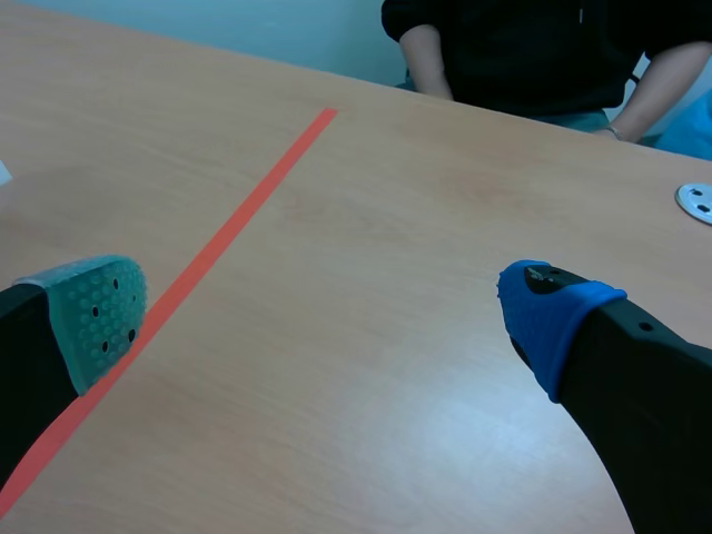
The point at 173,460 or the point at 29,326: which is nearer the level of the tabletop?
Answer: point at 173,460
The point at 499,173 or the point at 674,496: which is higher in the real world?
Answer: point at 674,496
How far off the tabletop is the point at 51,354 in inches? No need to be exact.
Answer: 9
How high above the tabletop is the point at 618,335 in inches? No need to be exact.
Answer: 10
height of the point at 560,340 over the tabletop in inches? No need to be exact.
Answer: 9
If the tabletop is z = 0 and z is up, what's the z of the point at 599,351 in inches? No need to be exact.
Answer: 10
